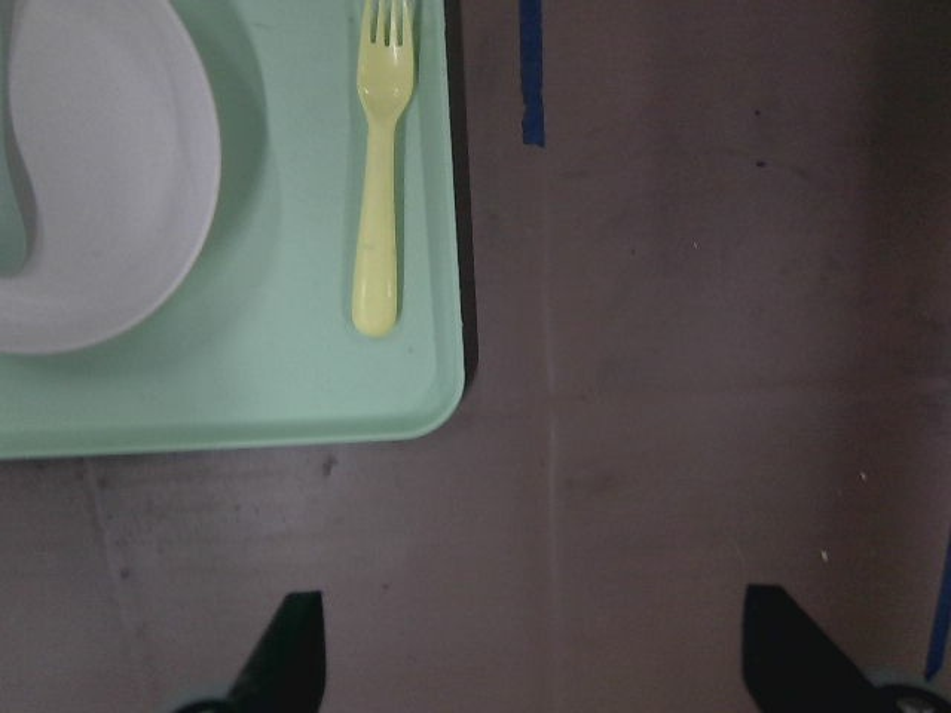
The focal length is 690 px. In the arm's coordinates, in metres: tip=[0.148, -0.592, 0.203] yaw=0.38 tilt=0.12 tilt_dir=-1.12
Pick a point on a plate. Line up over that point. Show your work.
Plate: pixel (110, 92)
Where the gripper would land: (500, 384)
Error right in the image ≈ -0.174 m
Error up in the image ≈ 0.144 m
Image right, in the arm's axes = (cos(yaw), sin(yaw)) = (cos(0.38), sin(0.38)) = (0.929, 0.371)
Image up, in the arm's axes = (-sin(yaw), cos(yaw)) = (-0.371, 0.929)
Move = error right * image right + error up * image up = -0.174 * (0.929, 0.371) + 0.144 * (-0.371, 0.929) = (-0.215, 0.069) m
Target = tip + move = (0.148, -0.592) + (-0.215, 0.069) = (-0.067, -0.523) m
Length of the move = sqrt((-0.215)^2 + 0.069^2) = 0.226 m
Already lined up (within 0.02 m)? 0.226 >= 0.02, so no
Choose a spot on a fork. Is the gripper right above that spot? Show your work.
Fork: pixel (388, 63)
Where the gripper would land: (500, 384)
Error right in the image ≈ -0.048 m
Error up in the image ≈ 0.153 m
Image right, in the arm's axes = (cos(yaw), sin(yaw)) = (cos(0.38), sin(0.38)) = (0.929, 0.371)
Image up, in the arm's axes = (-sin(yaw), cos(yaw)) = (-0.371, 0.929)
Move = error right * image right + error up * image up = -0.048 * (0.929, 0.371) + 0.153 * (-0.371, 0.929) = (-0.101, 0.124) m
Target = tip + move = (0.148, -0.592) + (-0.101, 0.124) = (0.047, -0.468) m
Length of the move = sqrt((-0.101)^2 + 0.124^2) = 0.160 m
Lined up (within 0.02 m)? 0.160 >= 0.02, so no
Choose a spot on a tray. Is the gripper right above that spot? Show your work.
Tray: pixel (253, 357)
Where the gripper would land: (500, 384)
Error right in the image ≈ -0.124 m
Error up in the image ≈ 0.017 m
Image right, in the arm's axes = (cos(yaw), sin(yaw)) = (cos(0.38), sin(0.38)) = (0.929, 0.371)
Image up, in the arm's axes = (-sin(yaw), cos(yaw)) = (-0.371, 0.929)
Move = error right * image right + error up * image up = -0.124 * (0.929, 0.371) + 0.017 * (-0.371, 0.929) = (-0.122, -0.030) m
Target = tip + move = (0.148, -0.592) + (-0.122, -0.030) = (0.026, -0.622) m
Length of the move = sqrt((-0.122)^2 + (-0.030)^2) = 0.126 m
Lined up (within 0.02 m)? 0.126 >= 0.02, so no
